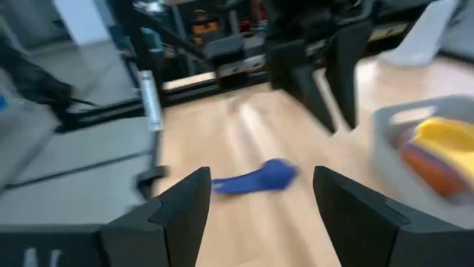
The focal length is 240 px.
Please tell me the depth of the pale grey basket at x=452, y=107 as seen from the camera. 33.1 cm.
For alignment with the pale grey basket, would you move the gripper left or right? Right.
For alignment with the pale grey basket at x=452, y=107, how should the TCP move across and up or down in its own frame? Right 28.7 cm; down 2.4 cm.
